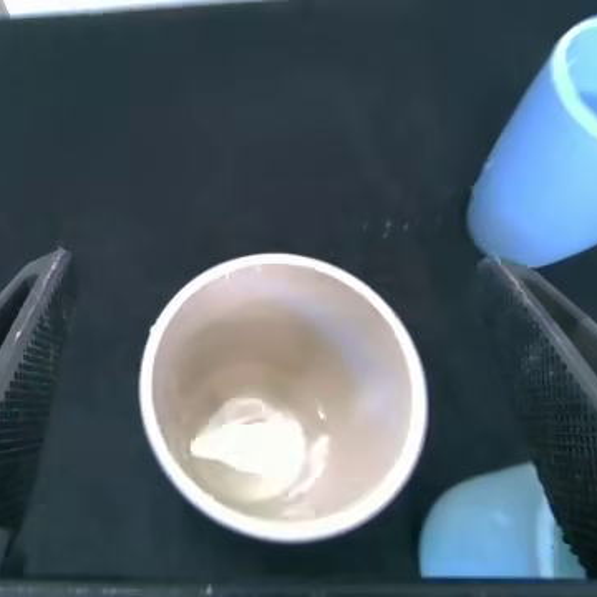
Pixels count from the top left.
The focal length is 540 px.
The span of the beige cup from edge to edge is 0.077 metres.
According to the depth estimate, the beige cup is 0.226 metres from the camera.
